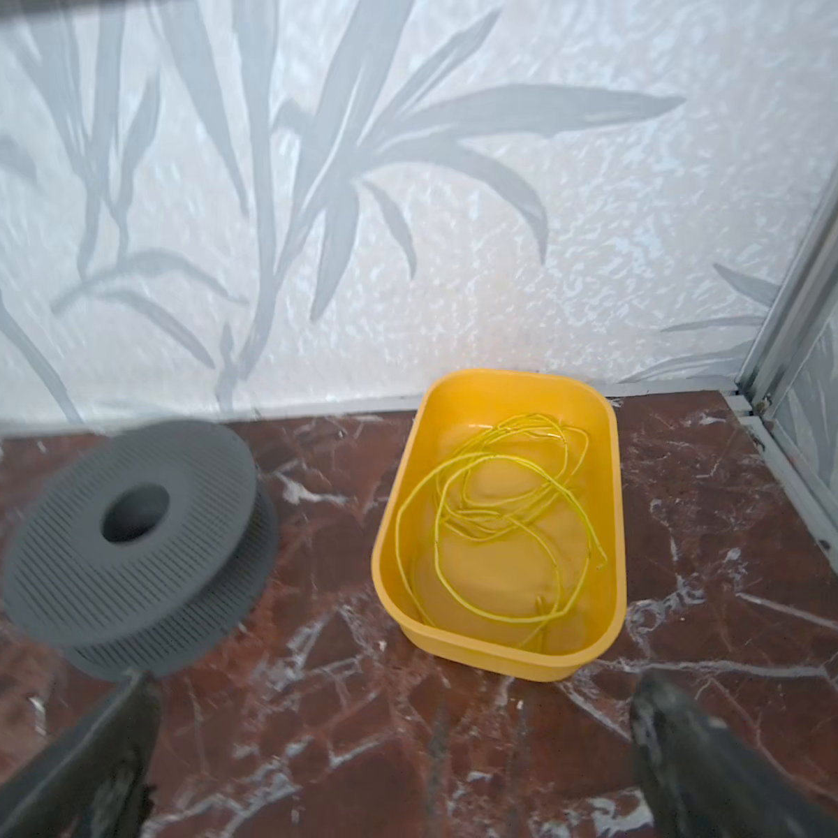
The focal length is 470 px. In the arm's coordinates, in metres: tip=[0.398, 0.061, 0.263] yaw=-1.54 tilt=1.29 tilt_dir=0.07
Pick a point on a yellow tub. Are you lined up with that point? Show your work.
Yellow tub: at (491, 657)
Going straight down, the gripper lands: below the image
Gap right in the image ~ 0.036 m
Gap up in the image ~ 0.089 m
Image right, in the arm's axes = (cos(yaw), sin(yaw)) = (cos(-1.54), sin(-1.54)) = (0.031, -1.000)
Image up, in the arm's axes = (-sin(yaw), cos(yaw)) = (1.000, 0.031)
Move = gap right * image right + gap up * image up = 0.036 * (0.031, -1.000) + 0.089 * (1.000, 0.031) = (0.090, -0.033) m
New position = tip + move = (0.398, 0.061) + (0.090, -0.033) = (0.488, 0.028) m
Length of the move = sqrt(0.090**2 + (-0.033)**2) = 0.096 m
Lined up (within 0.02 m)? 0.096 >= 0.02, so no
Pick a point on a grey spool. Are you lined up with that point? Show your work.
Grey spool: at (142, 573)
Going straight down, the gripper lands: below the image
Gap right in the image ~ -0.207 m
Gap up in the image ~ 0.149 m
Image right, in the arm's axes = (cos(yaw), sin(yaw)) = (cos(-1.54), sin(-1.54)) = (0.031, -1.000)
Image up, in the arm's axes = (-sin(yaw), cos(yaw)) = (1.000, 0.031)
Move = gap right * image right + gap up * image up = -0.207 * (0.031, -1.000) + 0.149 * (1.000, 0.031) = (0.143, 0.212) m
New position = tip + move = (0.398, 0.061) + (0.143, 0.212) = (0.541, 0.273) m
Length of the move = sqrt(0.143**2 + 0.212**2) = 0.256 m
Lined up (within 0.02 m)? 0.256 >= 0.02, so no
